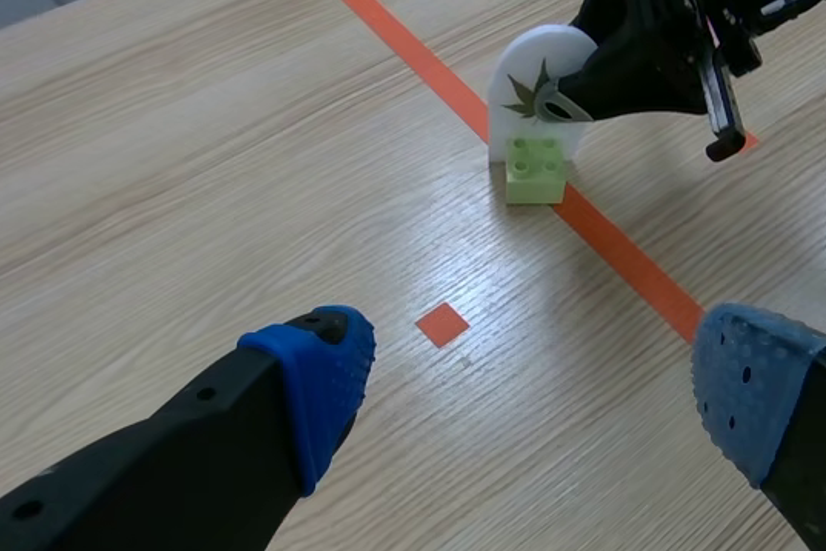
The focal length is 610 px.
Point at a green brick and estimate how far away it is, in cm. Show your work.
Position in the image: (536, 165)
Opposite edges: (536, 139), (536, 203)
Size in pixels = 203 - 139 = 64 px
Real size ≈ 3.4 cm
Distance from the camera = focal length · real size / size in pixels = 610 · 3.4 / 64 = 32.4 cm
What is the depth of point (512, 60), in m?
0.285
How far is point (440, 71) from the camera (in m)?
0.383
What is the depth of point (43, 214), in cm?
34.0
